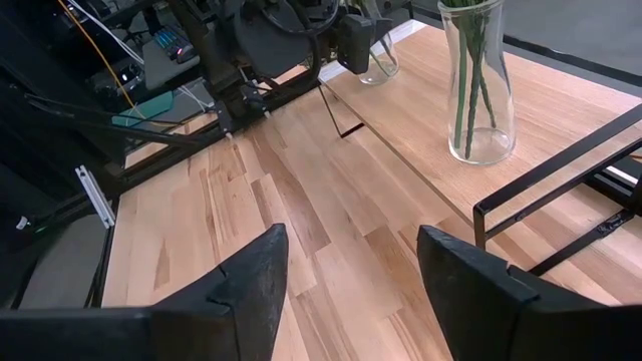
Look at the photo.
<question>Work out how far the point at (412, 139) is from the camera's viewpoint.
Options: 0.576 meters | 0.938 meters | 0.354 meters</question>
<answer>0.354 meters</answer>
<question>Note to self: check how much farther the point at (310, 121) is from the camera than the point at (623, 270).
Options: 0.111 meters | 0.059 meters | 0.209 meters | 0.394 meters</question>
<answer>0.394 meters</answer>
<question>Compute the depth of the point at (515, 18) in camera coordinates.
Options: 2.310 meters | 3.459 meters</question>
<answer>2.310 meters</answer>
